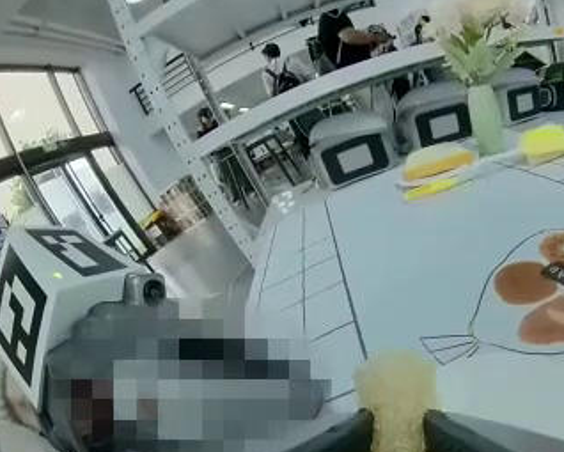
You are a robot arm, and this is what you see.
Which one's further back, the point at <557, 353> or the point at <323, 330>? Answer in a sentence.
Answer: Of the point at <557, 353> and the point at <323, 330>, the camera is farther from the point at <323, 330>.
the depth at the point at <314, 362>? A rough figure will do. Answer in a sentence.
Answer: From where the picture was taken, the point at <314, 362> is about 21 centimeters away.
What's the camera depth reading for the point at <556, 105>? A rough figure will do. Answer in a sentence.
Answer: The point at <556, 105> is at a depth of 85 centimeters.
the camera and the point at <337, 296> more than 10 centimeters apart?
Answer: yes
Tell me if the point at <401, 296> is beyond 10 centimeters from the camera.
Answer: yes
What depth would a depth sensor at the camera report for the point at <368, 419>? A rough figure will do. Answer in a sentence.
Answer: The point at <368, 419> lies at roughly 8 centimeters from the camera.
